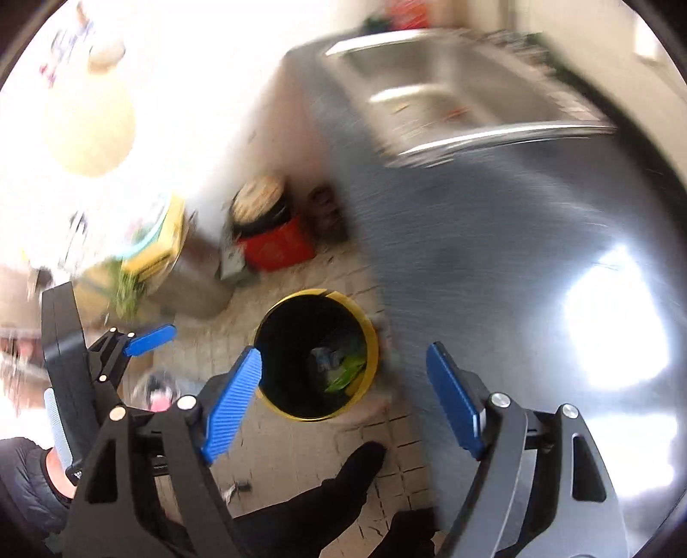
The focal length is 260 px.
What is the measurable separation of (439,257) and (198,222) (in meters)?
1.203

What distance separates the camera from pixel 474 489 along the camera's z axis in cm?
4.4

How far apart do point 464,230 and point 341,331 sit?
49.6 centimetres

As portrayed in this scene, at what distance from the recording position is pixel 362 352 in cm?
61.4

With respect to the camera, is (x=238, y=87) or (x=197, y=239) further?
(x=197, y=239)

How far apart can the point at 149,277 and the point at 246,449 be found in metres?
0.781

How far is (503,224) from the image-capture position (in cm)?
19.0

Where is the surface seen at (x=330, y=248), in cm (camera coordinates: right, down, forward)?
(-6.1, -14.4, 113.8)

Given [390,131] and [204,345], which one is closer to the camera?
[390,131]

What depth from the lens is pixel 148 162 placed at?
2.364ft

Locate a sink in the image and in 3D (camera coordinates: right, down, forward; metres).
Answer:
(451, 99), at (0.271, -0.464, 0.512)

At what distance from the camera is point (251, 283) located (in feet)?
3.766

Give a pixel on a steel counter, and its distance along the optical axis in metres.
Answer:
[515, 258], 0.178 metres

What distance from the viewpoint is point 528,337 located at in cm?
15.3

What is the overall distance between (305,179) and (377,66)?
633 millimetres

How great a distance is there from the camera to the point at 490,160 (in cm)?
21.8

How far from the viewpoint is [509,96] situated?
34.6 cm

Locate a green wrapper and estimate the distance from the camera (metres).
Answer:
(344, 374), 0.614 metres

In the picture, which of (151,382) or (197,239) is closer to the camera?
(151,382)

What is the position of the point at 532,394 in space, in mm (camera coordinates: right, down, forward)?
(131, 79, 138)
